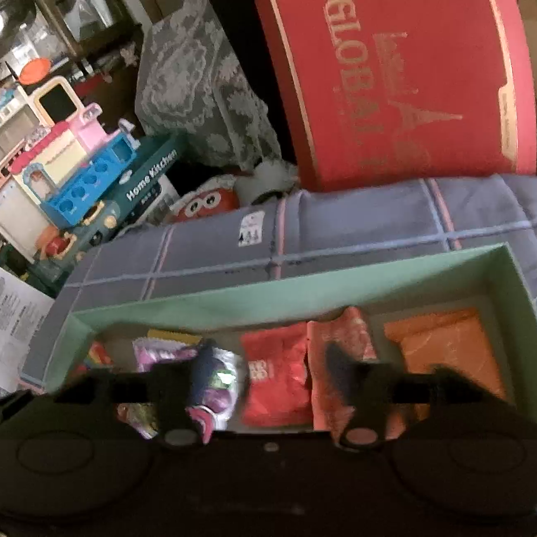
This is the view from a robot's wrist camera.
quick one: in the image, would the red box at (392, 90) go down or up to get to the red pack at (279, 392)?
Down.
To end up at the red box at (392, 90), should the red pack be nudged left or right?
Right.
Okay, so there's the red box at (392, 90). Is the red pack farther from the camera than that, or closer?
Closer.
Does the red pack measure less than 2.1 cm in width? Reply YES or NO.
NO.
